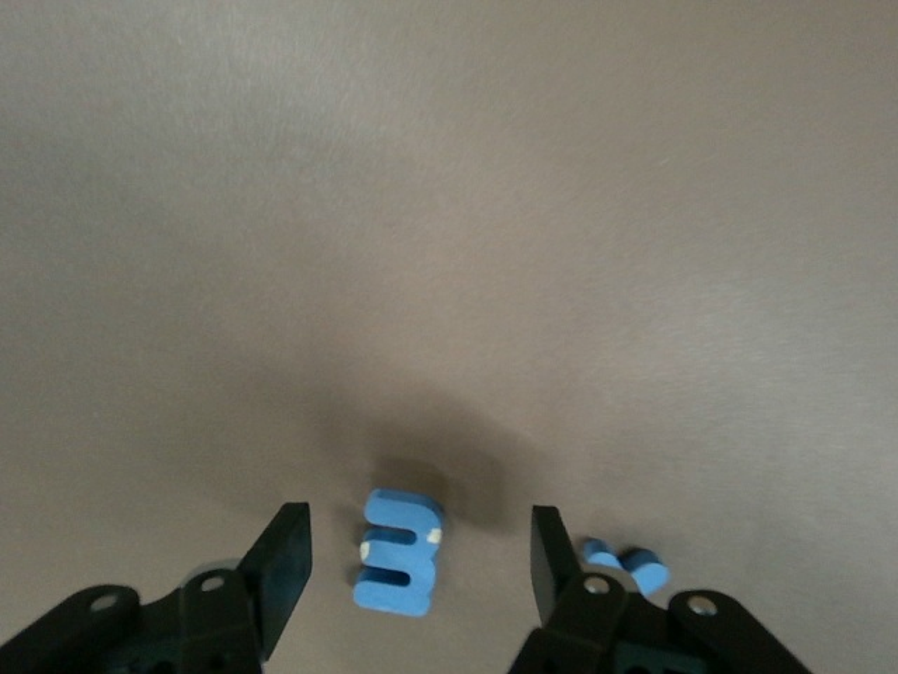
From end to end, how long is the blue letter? Approx. 3.8cm
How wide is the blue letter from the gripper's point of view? Approx. 2.4cm
